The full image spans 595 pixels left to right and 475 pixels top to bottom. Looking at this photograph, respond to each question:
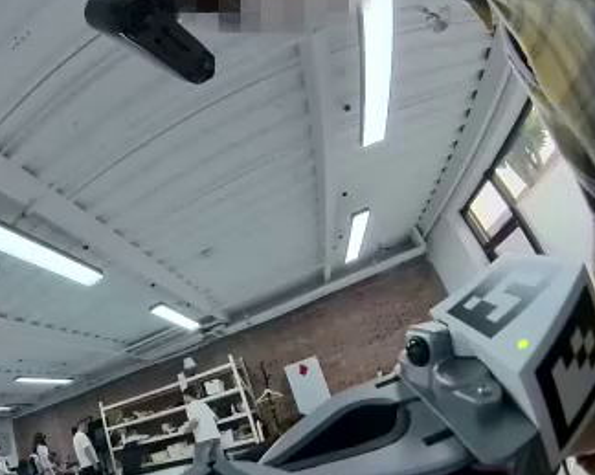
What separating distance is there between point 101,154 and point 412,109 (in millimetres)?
2653

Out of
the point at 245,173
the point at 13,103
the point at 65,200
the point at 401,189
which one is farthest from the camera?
the point at 401,189

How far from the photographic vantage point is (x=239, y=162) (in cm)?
237.2

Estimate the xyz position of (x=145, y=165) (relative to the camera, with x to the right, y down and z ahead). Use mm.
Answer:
(-1061, -590, 1913)

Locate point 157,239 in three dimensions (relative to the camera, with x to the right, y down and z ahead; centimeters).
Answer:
(-136.0, -4.1, 256.6)

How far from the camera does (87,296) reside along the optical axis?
2.59 metres

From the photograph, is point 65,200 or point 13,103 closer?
point 13,103

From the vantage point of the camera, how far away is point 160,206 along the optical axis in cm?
228.5

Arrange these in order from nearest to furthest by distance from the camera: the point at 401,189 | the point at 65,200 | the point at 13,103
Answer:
1. the point at 13,103
2. the point at 65,200
3. the point at 401,189

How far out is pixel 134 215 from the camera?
2197 mm

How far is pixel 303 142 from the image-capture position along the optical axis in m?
2.53

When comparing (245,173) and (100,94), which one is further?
(245,173)

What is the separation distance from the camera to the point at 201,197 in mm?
2449

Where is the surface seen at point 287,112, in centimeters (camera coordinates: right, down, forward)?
(-4.2, -94.7, 220.5)

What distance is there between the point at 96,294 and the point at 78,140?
6.633ft

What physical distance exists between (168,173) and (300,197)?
4.831 feet

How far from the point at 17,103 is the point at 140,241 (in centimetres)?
163.7

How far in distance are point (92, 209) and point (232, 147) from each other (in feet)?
4.00

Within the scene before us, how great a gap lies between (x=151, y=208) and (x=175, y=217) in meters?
0.28

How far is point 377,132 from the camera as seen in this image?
224.4 centimetres

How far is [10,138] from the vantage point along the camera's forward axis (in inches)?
45.17

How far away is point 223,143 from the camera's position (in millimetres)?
2141
